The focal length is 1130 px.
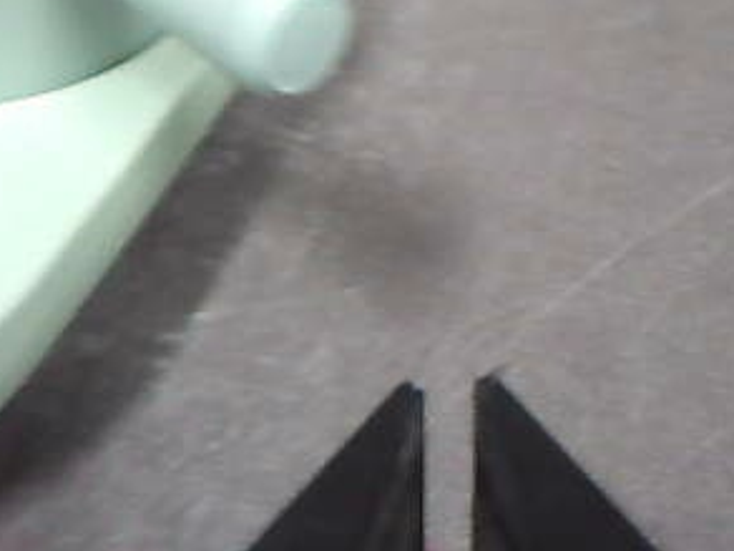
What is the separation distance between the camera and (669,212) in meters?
0.388

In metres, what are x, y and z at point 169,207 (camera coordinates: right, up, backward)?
(-0.063, 0.022, -0.367)

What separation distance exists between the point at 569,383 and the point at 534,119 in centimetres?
13.6

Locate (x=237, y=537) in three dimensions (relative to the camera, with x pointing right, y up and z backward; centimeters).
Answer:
(-3.0, -6.1, -27.7)

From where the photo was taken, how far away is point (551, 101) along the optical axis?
436mm

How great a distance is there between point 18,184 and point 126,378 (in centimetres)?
6.2

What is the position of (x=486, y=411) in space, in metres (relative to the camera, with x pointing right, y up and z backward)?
(0.012, -0.013, -0.114)

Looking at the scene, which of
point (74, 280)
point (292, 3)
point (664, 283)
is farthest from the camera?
point (664, 283)

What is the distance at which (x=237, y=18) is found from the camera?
23.9 centimetres

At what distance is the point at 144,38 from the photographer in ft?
1.076

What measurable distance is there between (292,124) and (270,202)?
1.80 inches

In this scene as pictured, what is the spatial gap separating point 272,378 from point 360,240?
6.6 centimetres

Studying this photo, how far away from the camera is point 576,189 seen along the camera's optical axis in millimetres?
394

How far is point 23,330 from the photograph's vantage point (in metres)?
0.258

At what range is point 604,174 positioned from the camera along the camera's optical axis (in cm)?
40.2

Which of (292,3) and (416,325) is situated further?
(416,325)

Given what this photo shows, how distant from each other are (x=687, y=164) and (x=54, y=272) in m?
0.244

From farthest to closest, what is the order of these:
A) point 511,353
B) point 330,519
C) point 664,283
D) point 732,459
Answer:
point 664,283
point 511,353
point 732,459
point 330,519

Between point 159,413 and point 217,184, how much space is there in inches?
3.91

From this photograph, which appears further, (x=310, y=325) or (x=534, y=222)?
(x=534, y=222)

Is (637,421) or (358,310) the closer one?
(637,421)

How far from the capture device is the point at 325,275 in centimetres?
34.9

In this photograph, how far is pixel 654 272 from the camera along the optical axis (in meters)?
0.363
